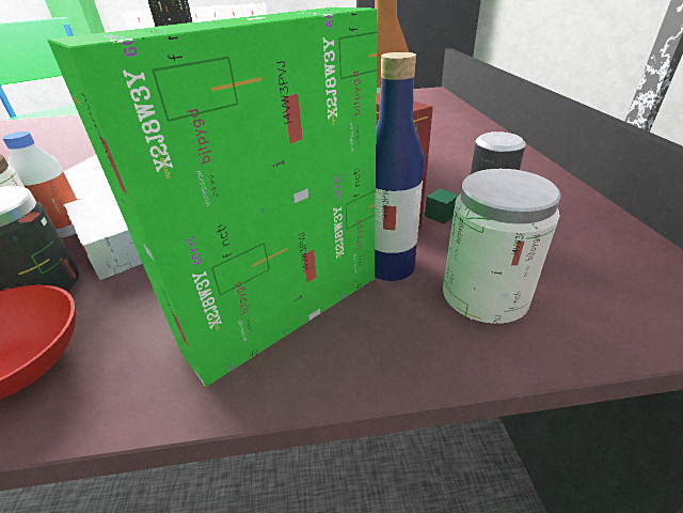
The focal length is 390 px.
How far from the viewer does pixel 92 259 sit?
45.9cm

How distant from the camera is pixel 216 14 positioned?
226.8 cm

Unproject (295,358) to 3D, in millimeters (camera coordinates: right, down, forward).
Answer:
(-44, 96, 367)

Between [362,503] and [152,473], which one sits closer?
[362,503]

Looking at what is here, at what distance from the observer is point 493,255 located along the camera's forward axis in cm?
34.1

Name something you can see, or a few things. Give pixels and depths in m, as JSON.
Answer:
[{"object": "jar", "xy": [499, 243], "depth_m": 0.332}, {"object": "box", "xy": [238, 167], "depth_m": 0.276}, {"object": "bottle", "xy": [42, 179], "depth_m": 0.514}]

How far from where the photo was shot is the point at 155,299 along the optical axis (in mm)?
443

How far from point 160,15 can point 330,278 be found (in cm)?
156.1

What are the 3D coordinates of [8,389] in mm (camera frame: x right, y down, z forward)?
(-271, 108, 317)

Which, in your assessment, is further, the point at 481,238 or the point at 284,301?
the point at 284,301

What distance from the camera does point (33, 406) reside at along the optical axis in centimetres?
33.7

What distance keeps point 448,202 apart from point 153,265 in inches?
15.23

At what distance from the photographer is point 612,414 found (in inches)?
24.67

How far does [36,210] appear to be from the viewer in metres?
0.418

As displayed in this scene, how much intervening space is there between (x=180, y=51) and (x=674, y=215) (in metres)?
0.572

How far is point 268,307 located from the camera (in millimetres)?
356

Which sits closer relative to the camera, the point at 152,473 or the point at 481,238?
the point at 481,238

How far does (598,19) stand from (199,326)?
2.819 meters
